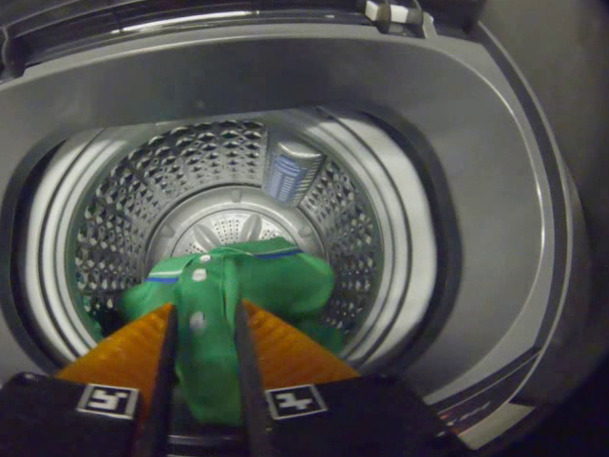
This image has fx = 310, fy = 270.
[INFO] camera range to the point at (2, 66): 8.5 cm
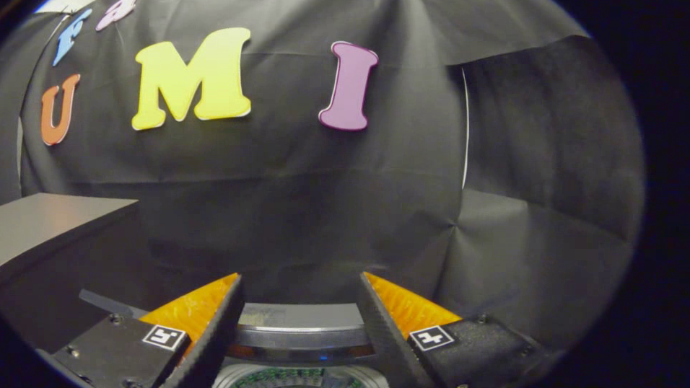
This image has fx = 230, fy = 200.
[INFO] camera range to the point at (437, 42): 50.5 cm
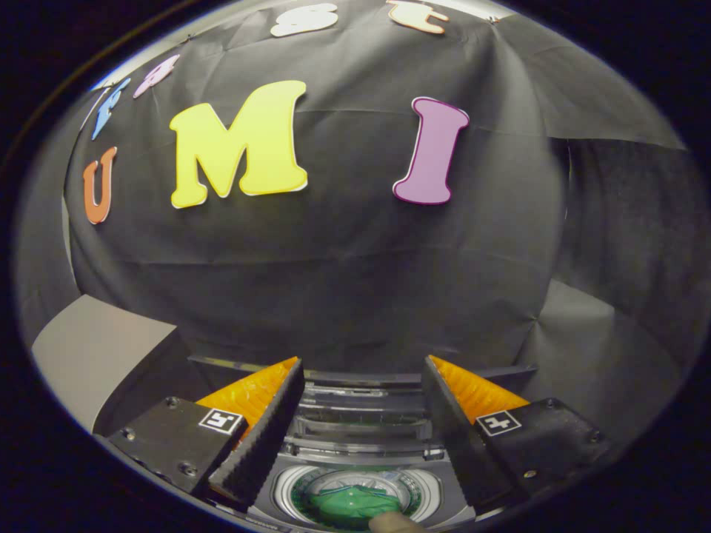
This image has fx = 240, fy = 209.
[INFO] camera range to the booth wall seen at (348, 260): 51.9 cm
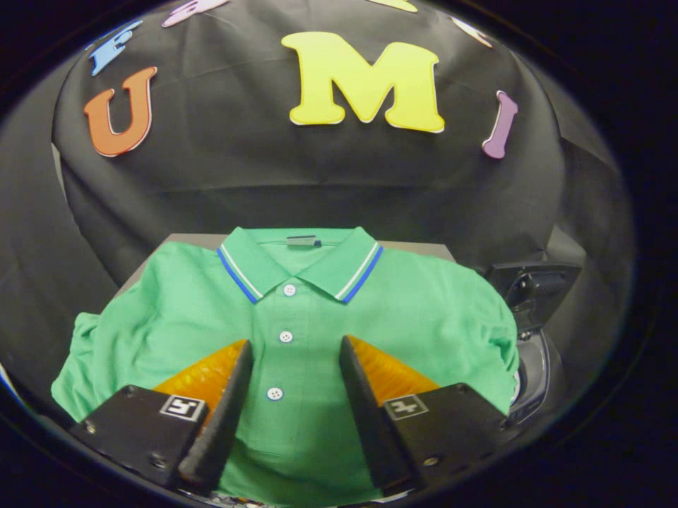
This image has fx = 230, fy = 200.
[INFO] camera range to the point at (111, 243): 55.5 cm
